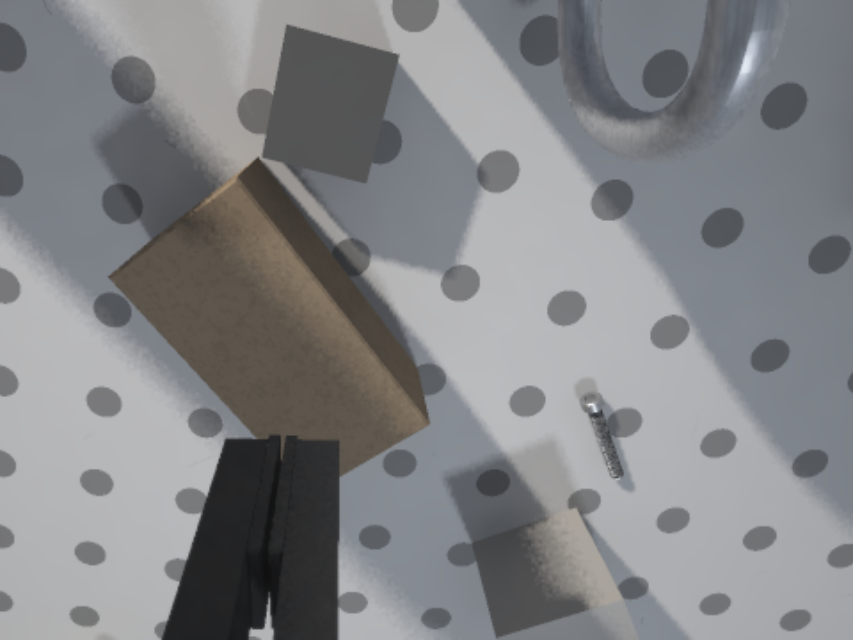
The remaining forward travel before the fingers are even with the block at column 327, row 104 is 67 mm.
Along where the gripper points, the separation between its tips and the block at column 551, row 584 is 57 mm.
To center on the block at column 551, row 584, the arm must translate right.
You point straight at the box at column 276, row 322 after moving 6 mm left and 11 mm up.
